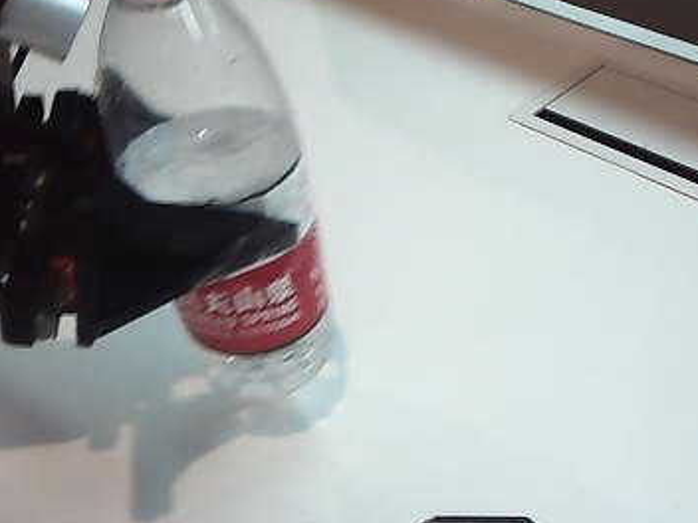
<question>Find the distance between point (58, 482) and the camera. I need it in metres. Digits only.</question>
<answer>0.456</answer>
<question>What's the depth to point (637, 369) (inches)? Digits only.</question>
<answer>18.7</answer>
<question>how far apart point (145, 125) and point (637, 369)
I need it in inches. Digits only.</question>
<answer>11.6</answer>
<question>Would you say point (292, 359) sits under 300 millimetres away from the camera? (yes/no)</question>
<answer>no</answer>
